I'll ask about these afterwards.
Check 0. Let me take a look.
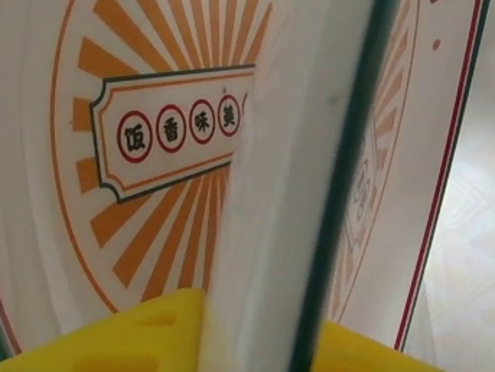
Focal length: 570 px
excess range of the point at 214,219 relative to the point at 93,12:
0.046 m
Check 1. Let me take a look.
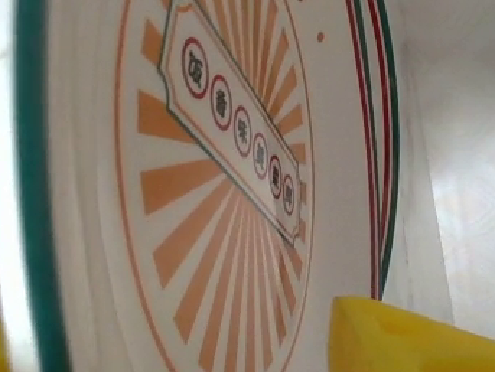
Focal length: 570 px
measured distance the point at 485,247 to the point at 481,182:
0.049 m
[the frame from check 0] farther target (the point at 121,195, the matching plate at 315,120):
the point at 121,195
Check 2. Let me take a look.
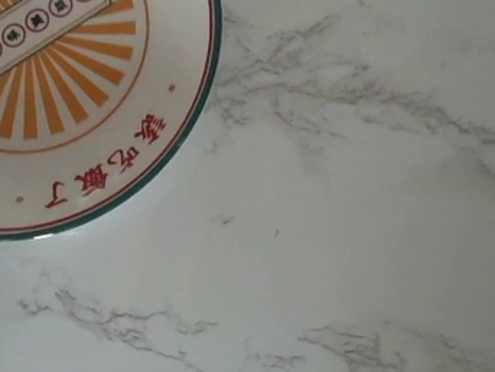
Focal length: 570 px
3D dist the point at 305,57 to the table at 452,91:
0.075 m
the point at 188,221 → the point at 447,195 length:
0.128 m
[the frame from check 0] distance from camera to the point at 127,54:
0.129 m
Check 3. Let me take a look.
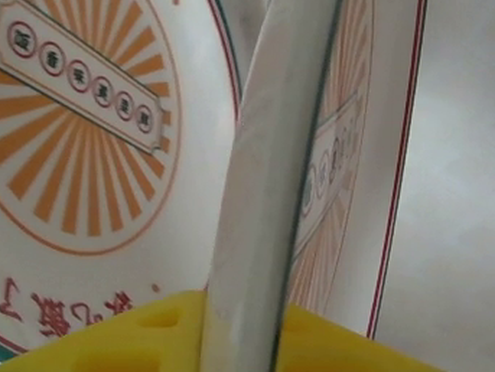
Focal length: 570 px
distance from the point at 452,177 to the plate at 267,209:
0.377 m
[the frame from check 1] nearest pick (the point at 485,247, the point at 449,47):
the point at 449,47
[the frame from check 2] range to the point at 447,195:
0.281 m
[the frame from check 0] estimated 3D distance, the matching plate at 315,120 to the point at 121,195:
0.087 m
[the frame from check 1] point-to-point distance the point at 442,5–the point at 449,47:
0.024 m
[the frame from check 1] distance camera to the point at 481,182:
0.346 m
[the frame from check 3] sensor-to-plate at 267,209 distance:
0.058 m
